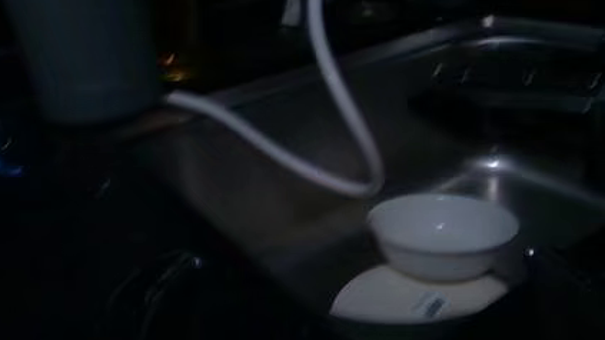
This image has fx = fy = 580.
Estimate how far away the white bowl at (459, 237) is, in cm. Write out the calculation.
Actual size ≈ 13.4 cm
Opposite edges: (376, 237), (512, 237)
Apparent size = 512 − 376 = 136 px
Distance from the camera = focal length × actual size / apparent size = 580 × 13.4 / 136 = 57.1 cm
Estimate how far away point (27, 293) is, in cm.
27.3
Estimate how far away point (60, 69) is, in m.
0.45
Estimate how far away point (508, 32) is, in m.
0.74
